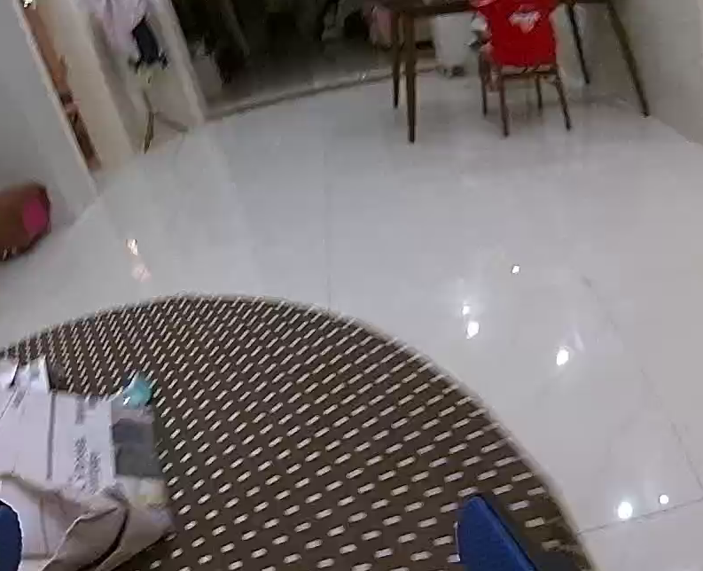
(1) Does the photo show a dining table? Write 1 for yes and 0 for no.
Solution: 1
